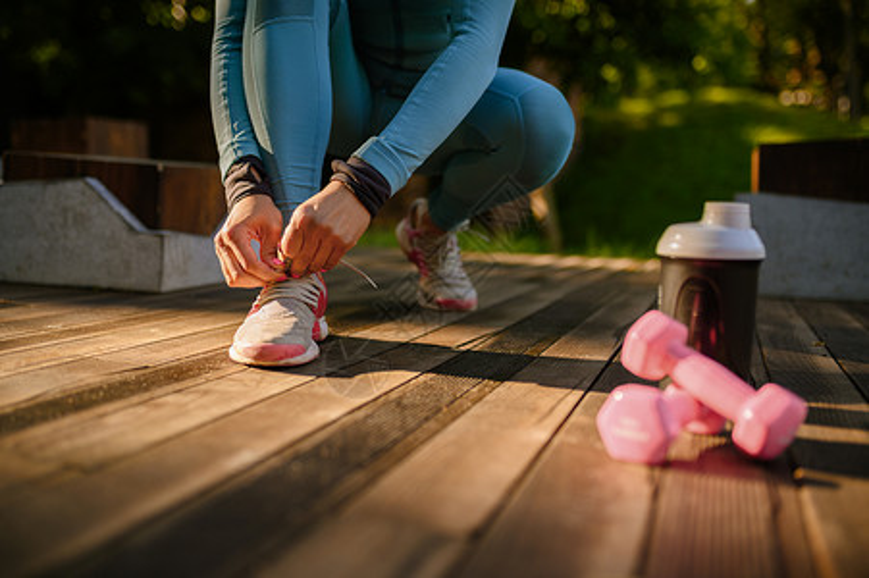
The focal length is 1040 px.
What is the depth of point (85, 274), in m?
1.909
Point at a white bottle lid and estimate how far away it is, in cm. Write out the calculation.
Location: (715, 236)
Opposite edges: (658, 241), (756, 232)
Apparent size = √((756 − 658)² + (241 − 232)²) = 98 px
Real size ≈ 9.8 cm
Distance from the camera = focal length × real size ÷ apparent size = 1040 × 9.8 ÷ 98 = 104.0 cm
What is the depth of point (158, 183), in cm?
191.5
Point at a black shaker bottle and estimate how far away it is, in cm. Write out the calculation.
Location: (713, 282)
Opposite edges: (706, 203), (731, 370)
Apparent size = √((731 − 706)² + (370 − 203)²) = 169 px
Real size ≈ 17.0 cm
Distance from the camera = focal length × real size ÷ apparent size = 1040 × 17.0 ÷ 169 = 104.6 cm
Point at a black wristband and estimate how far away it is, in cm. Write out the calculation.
Location: (363, 182)
Opposite edges: (334, 160), (386, 201)
Apparent size = √((386 − 334)² + (201 − 160)²) = 66 px
Real size ≈ 7.4 cm
Distance from the camera = focal length × real size ÷ apparent size = 1040 × 7.4 ÷ 66 = 116.6 cm
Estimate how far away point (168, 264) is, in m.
1.880
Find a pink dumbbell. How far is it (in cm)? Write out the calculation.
Location: (713, 386)
Opposite edges: (629, 330), (792, 438)
Apparent size = √((792 − 629)² + (438 − 330)²) = 196 px
Real size ≈ 18.0 cm
Distance from the camera = focal length × real size ÷ apparent size = 1040 × 18.0 ÷ 196 = 95.5 cm
